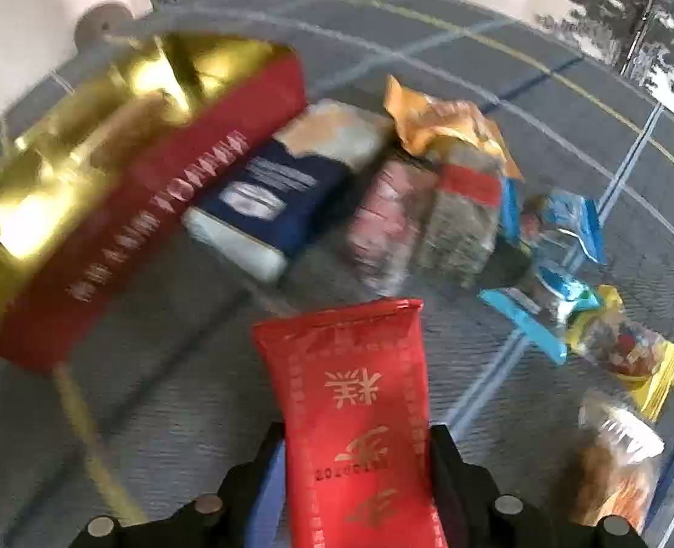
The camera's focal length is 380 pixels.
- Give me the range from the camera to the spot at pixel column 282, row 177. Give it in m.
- about 0.212 m
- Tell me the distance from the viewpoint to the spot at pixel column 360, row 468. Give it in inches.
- about 4.1 in
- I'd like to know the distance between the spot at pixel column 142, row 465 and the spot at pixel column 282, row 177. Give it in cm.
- about 17.3 cm
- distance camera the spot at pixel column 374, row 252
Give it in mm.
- about 165 mm
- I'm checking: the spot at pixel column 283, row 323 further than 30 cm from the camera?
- no
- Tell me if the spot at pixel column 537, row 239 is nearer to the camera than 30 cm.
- yes
